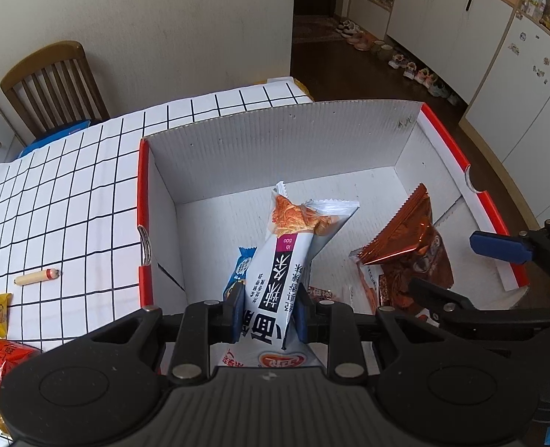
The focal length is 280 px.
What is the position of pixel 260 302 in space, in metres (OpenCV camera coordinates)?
(-0.007, 0.036, 0.123)

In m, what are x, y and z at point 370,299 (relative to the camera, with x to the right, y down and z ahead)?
(0.092, 0.073, 0.250)

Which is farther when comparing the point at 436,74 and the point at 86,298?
the point at 436,74

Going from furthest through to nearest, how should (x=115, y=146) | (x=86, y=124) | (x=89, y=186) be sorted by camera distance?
1. (x=86, y=124)
2. (x=115, y=146)
3. (x=89, y=186)

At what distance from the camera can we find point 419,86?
173.6cm

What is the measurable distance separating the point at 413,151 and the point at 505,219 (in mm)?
1479

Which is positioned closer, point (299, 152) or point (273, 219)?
point (273, 219)

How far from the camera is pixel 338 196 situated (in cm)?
31.1

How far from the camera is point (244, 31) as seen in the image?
895 millimetres

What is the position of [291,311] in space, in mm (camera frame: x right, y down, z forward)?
(7, 37, 114)

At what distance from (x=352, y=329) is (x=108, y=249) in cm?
28.9

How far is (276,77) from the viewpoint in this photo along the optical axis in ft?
3.761

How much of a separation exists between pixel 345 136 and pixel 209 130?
0.138m

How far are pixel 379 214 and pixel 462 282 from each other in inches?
4.81

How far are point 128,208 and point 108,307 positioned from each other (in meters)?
0.120

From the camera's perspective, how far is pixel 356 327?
0.294ft

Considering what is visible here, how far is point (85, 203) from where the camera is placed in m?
0.301

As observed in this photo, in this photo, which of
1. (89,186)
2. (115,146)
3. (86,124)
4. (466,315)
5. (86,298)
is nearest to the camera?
(466,315)

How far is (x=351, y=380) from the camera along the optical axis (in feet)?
0.186

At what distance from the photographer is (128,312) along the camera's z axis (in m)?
0.242

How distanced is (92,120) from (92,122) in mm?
28

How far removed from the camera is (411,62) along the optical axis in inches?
67.95

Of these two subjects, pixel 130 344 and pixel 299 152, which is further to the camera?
pixel 299 152
